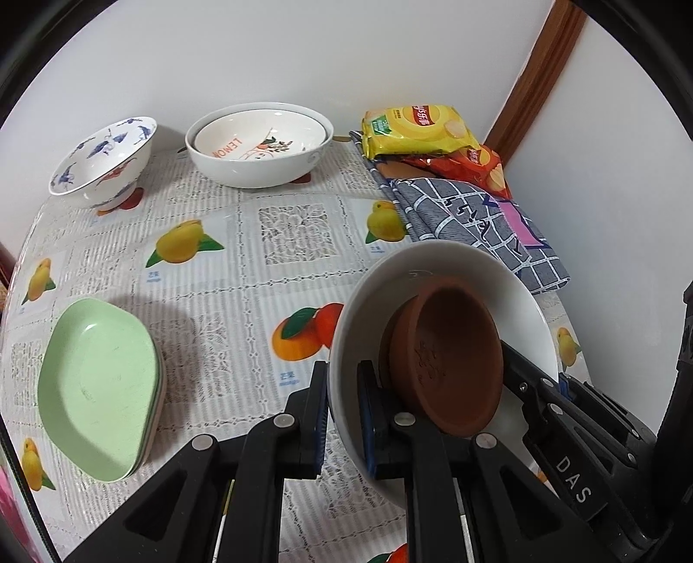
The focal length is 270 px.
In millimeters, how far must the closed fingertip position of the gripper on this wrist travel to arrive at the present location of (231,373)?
122

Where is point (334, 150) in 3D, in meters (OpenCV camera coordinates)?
(-0.014, -0.252, 0.397)

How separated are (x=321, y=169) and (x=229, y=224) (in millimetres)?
170

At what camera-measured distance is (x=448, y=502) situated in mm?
45

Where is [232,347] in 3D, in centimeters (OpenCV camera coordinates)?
(-9.5, 4.0, 21.5)

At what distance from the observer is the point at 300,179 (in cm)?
33.9

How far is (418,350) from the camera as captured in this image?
0.13m

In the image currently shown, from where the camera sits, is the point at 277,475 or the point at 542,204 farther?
the point at 542,204

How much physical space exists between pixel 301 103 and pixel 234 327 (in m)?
0.38

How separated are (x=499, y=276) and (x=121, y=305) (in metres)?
0.32

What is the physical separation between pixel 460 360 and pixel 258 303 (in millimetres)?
181

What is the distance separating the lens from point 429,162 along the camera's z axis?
1.275 feet

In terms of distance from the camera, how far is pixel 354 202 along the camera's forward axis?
0.33 metres

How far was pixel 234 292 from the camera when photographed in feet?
0.79

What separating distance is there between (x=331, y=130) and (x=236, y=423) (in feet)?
1.16

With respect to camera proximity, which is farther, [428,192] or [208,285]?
[428,192]

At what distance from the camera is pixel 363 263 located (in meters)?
0.29

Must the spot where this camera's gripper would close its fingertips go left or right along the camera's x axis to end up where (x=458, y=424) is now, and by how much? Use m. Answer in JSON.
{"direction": "right", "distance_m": 0.053}

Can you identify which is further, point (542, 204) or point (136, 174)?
point (542, 204)

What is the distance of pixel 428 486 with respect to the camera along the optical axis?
51 mm

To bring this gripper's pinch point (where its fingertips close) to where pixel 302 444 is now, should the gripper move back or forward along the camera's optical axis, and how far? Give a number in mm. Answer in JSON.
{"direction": "back", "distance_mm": 60}

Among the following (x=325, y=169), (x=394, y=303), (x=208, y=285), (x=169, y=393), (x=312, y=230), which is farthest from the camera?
(x=325, y=169)

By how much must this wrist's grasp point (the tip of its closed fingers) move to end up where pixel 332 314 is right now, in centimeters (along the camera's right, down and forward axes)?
(-0.9, -2.3, 12.2)

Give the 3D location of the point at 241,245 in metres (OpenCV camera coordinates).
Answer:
(-0.108, -0.060, 0.267)

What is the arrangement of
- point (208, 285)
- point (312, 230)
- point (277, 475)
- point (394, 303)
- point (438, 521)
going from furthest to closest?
point (312, 230) > point (208, 285) > point (394, 303) > point (277, 475) > point (438, 521)

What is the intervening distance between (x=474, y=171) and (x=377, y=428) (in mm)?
450

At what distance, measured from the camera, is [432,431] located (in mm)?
71
